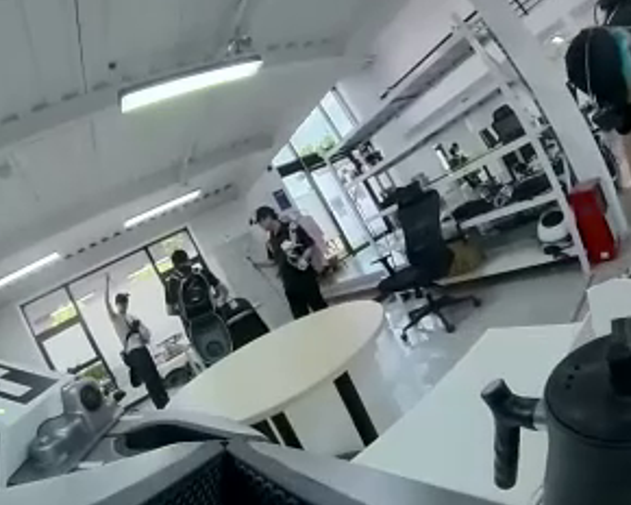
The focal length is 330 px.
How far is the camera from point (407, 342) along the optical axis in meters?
2.66

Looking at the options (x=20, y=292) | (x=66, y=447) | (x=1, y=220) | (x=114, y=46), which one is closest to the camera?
(x=66, y=447)

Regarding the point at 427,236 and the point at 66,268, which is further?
the point at 66,268

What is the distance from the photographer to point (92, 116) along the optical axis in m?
1.94

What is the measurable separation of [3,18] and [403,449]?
7.527 ft

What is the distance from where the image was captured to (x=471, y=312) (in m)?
2.57

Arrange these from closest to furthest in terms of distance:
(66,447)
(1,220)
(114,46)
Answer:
(66,447), (114,46), (1,220)

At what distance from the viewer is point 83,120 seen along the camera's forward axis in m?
1.92

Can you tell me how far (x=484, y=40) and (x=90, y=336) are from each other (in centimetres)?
533.2

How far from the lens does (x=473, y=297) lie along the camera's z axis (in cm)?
264.0

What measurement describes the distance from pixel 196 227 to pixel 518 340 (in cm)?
443.5

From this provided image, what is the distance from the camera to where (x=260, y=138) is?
14.574 ft

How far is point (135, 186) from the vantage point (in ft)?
11.79

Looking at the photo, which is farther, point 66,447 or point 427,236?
point 427,236

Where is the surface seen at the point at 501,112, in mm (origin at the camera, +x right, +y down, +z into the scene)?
(2662, -1936, 4431)

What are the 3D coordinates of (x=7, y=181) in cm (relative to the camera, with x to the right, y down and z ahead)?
(-257.5, -67.7, 202.2)

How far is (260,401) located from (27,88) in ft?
7.51

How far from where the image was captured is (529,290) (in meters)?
2.37

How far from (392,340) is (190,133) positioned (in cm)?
295.2

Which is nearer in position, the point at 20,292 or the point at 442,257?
the point at 442,257

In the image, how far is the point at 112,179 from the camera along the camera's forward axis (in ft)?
10.53

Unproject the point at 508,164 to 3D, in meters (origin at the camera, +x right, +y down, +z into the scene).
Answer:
(2.294, -1.030, 3.805)

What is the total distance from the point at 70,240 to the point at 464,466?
469.0 cm
